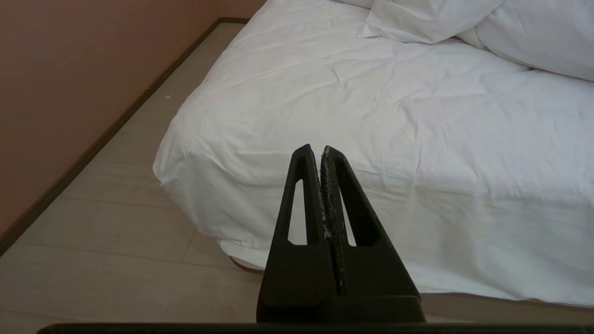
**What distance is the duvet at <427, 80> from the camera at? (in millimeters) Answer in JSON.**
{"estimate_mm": 557}

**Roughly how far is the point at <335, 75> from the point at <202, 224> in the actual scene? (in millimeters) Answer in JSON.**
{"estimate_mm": 382}

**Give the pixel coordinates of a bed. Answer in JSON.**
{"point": [371, 121]}

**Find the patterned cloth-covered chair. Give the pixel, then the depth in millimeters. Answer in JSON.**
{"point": null, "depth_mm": null}

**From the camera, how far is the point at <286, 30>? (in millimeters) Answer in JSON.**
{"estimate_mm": 741}

